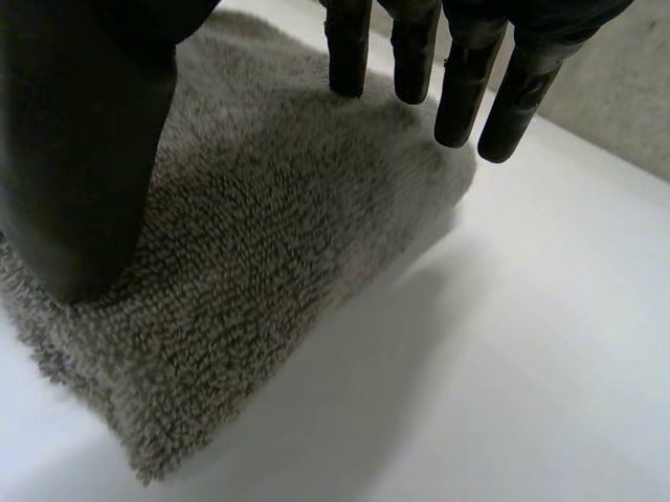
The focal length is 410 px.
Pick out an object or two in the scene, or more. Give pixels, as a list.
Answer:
- towel (272, 240)

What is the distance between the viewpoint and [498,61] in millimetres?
634

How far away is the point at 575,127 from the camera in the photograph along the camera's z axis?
0.597 m

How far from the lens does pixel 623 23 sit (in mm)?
528

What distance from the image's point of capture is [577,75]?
1.892ft

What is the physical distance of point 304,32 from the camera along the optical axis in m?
0.664

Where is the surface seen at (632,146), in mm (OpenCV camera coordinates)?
(413, -138, 559)

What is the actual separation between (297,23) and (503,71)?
343 millimetres

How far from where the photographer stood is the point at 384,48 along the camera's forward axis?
702 mm

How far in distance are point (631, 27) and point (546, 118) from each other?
0.461ft

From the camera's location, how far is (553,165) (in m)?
0.470

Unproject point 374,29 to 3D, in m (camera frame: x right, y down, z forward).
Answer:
(0.079, -0.401, 0.754)

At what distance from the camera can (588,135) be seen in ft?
1.930

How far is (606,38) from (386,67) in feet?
0.971

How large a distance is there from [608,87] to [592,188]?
8.39 inches
